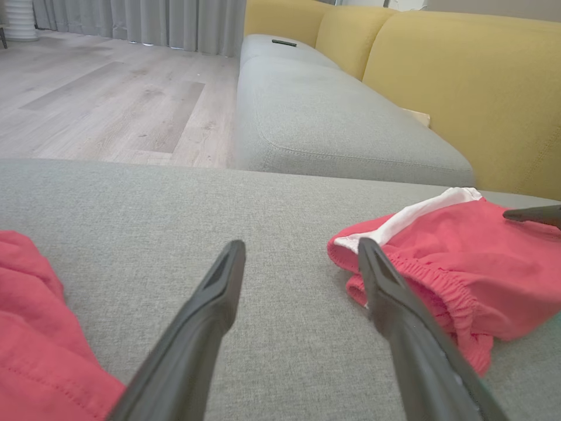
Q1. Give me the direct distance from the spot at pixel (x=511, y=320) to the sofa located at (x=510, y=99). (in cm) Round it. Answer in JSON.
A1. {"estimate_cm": 70}

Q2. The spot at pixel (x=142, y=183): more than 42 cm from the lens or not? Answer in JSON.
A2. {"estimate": false}

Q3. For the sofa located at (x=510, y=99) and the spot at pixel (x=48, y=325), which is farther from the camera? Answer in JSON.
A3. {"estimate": "sofa located at (x=510, y=99)"}

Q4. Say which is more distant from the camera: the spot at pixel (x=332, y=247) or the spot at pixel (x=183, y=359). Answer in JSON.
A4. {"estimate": "spot at pixel (x=332, y=247)"}

